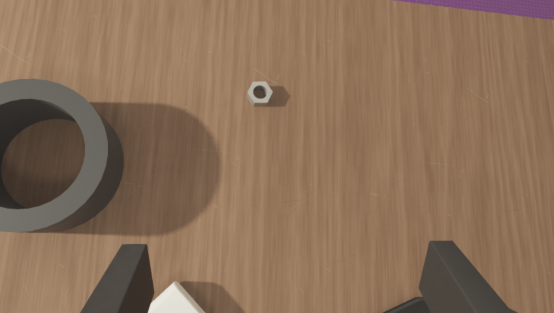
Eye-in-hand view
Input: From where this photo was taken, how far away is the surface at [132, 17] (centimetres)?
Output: That's 33.9 cm.
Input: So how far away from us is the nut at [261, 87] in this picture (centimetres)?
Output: The nut at [261, 87] sits about 33.9 cm away.
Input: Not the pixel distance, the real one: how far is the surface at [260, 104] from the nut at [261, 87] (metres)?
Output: Around 0.016 m, point to point.
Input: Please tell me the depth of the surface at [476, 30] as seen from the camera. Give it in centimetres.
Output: 39.2 cm, roughly.
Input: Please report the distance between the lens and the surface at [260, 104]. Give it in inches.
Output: I'd estimate 13.2 in.
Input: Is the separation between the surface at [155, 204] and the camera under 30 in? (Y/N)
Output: Y
